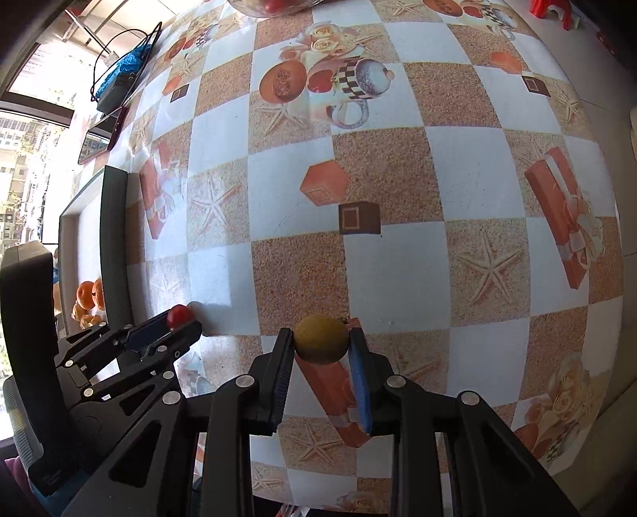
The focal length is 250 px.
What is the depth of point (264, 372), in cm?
8.9
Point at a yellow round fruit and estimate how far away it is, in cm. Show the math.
Location: (321, 339)
Edges: (294, 342), (349, 336)
Span in the image = √((349 - 294)² + (342 - 336)²) = 55 px
True span ≈ 2.5 cm
Depth = focal length × true span / span in the image = 250 × 2.5 / 55 = 11.4 cm
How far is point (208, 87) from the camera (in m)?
0.20
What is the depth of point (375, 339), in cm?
17.0
